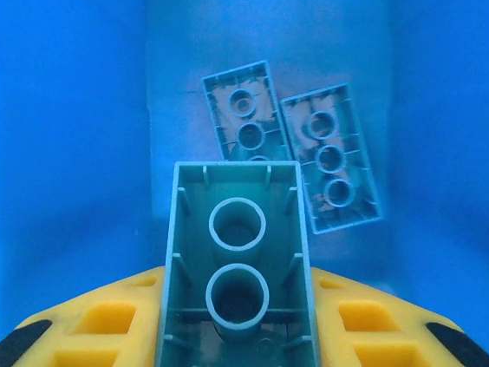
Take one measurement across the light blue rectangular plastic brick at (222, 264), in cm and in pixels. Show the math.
True span: about 3.2 cm
Edge pixels: (166, 264), (309, 264)
Span in pixels = 309 - 166 = 143 px
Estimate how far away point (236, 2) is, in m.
0.176
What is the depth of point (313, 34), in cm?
17.3
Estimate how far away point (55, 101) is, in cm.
10.3
